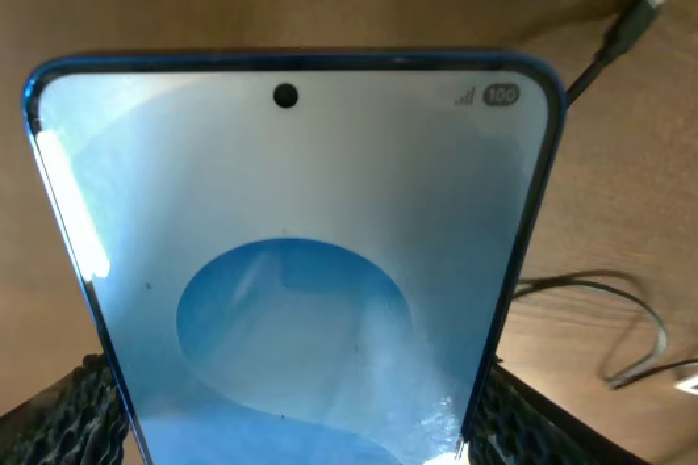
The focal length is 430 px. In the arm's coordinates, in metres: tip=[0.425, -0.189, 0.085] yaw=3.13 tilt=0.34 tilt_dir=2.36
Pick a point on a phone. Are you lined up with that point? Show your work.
Phone: at (295, 255)
Spot straight below the gripper: (302, 380)
Error right in the image ≈ -0.001 m
Error up in the image ≈ 0.038 m
Image right, in the arm's axes = (cos(yaw), sin(yaw)) = (cos(3.13), sin(3.13)) = (-1.000, 0.012)
Image up, in the arm's axes = (-sin(yaw), cos(yaw)) = (-0.012, -1.000)
Move = error right · image right + error up · image up = -0.001 · (-1.000, 0.012) + 0.038 · (-0.012, -1.000) = (0.001, -0.038) m
Goal = tip + move = (0.425, -0.189) + (0.001, -0.038) = (0.426, -0.227) m
Distance to move = √(0.001² + (-0.038)²) = 0.038 m
Lined up (within 0.02 m)? 0.038 ≥ 0.02, so no
